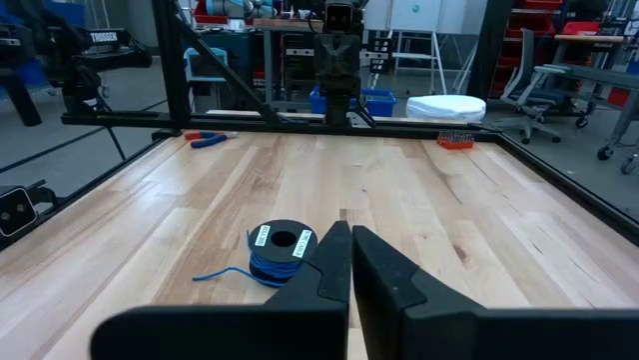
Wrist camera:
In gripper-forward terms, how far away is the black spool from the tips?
192 mm.
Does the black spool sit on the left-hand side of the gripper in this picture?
Yes.
